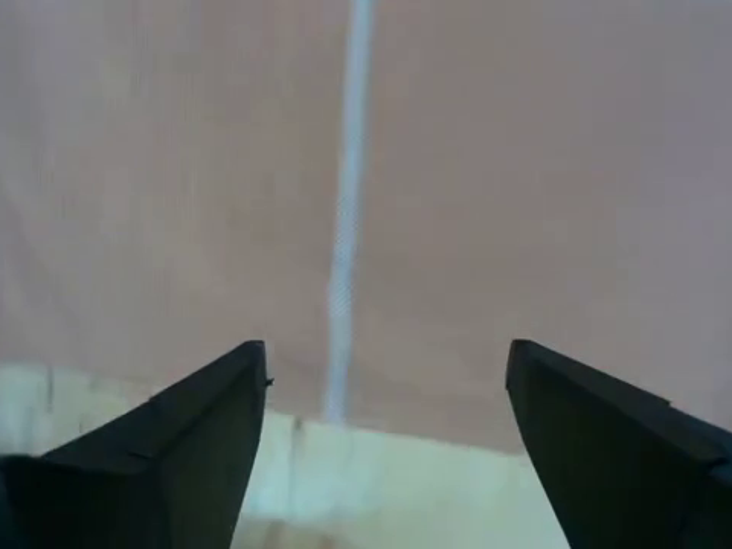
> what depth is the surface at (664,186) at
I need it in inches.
6.1 inches.
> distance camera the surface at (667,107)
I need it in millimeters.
150 millimeters.
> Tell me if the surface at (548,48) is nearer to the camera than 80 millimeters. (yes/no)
No.
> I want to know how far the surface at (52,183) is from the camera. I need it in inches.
7.4 inches.
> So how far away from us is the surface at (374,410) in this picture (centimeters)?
19.0 centimeters.
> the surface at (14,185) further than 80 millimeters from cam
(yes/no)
Yes.
